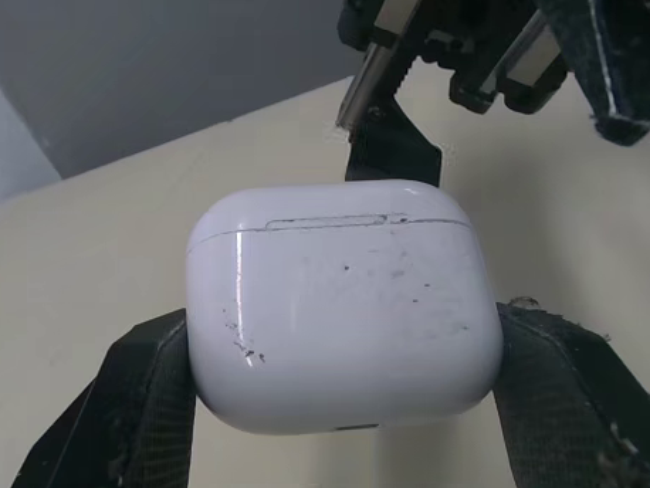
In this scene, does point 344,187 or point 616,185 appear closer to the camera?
point 344,187

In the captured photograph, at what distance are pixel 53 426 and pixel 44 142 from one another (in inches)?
35.71

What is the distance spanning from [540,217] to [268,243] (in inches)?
8.24

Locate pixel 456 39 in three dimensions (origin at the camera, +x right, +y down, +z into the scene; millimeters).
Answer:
(33, -52, 146)

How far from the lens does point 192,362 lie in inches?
3.43

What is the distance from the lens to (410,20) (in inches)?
5.27

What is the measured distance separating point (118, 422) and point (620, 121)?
0.071 meters

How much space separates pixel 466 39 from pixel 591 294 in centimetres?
11.9

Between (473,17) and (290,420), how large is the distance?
107mm

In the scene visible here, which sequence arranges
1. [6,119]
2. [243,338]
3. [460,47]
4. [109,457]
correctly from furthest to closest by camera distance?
1. [6,119]
2. [460,47]
3. [243,338]
4. [109,457]

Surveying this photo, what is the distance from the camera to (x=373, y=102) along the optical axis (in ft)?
0.515

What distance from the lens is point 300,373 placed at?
3.20 inches

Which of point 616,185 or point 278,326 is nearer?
point 278,326

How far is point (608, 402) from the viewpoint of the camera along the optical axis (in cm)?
6.6

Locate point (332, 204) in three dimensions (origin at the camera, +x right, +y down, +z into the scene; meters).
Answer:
(0.001, -0.007, 0.097)

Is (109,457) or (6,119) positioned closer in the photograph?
(109,457)

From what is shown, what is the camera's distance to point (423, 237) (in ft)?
0.304

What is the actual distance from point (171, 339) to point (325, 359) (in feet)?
0.080

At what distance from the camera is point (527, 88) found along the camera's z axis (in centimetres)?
15.4

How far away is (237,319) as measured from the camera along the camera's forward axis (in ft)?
0.274

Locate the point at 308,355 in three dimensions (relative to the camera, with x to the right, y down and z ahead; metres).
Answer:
(-0.002, 0.016, 0.081)

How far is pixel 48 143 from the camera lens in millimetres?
856

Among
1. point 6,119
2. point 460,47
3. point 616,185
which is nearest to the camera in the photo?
point 460,47
